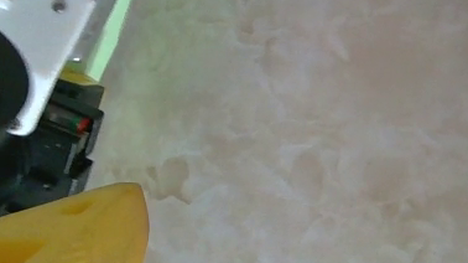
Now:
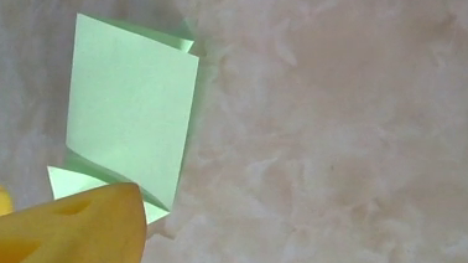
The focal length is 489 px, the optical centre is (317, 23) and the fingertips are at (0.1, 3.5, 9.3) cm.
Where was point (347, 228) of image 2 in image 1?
[375, 223]
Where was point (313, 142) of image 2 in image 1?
[353, 136]
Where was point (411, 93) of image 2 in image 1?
[462, 108]
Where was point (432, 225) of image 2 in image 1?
[464, 233]
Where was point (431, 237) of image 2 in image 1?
[460, 244]
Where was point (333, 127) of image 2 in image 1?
[376, 126]
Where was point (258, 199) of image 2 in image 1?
[286, 180]
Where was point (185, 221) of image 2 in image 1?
[204, 188]
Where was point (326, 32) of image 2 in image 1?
[383, 35]
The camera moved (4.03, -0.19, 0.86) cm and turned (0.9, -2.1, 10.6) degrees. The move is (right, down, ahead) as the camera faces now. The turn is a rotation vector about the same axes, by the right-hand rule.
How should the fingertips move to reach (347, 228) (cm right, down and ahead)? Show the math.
Same point in image 1: (375, 223)
Lens distortion: small
Without the rotation = (375, 223) rotated by (-0.9, 2.1, -10.6) degrees = (431, 217)
Parallax in x = 431 - 347 = 84 px
Pixels from centre = 431 - 317 = 114 px
Depth = (focal length · move right - pixels from centre · move ahead) / parallax = (489 · 4.03 - 114 · 0.86) / 84 = (1970.67 - 98.04) / 84 = 1872.63 / 84 = 22.3 cm
Right of the camera = (x - centre x) · depth / focal length = (347 - 317) · 22.3 / 489 = 1.4 cm
Down from the camera = (y - centre y) · depth / focal length = (228 - 23) · 22.3 / 489 = 9.3 cm
Offset = (right, down, depth) - fingertips = (1.4, 9.3, 22.3) - (0.1, 3.5, 9.3) = (1.3, 5.8, 13.0) cm
Between the fingers? no
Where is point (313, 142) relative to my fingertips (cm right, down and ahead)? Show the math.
Same point in image 1: (353, 136)
Lens distortion: small
Without the rotation = (353, 136) rotated by (-0.9, 2.1, -10.6) degrees = (392, 134)
Parallax in x = 392 - 313 = 79 px
Pixels from centre = 392 - 317 = 75 px
Depth = (focal length · move right - pixels from centre · move ahead) / parallax = (489 · 4.03 - 75 · 0.86) / 79 = (1970.67 - 64.5) / 79 = 1906.17 / 79 = 24.1 cm
Right of the camera = (x - centre x) · depth / focal length = (313 - 317) · 24.1 / 489 = -0.2 cm
Down from the camera = (y - centre y) · depth / focal length = (142 - 23) · 24.1 / 489 = 5.9 cm
Offset = (right, down, depth) - fingertips = (-0.2, 5.9, 24.1) - (0.1, 3.5, 9.3) = (-0.3, 2.4, 14.8) cm
Between the fingers? no
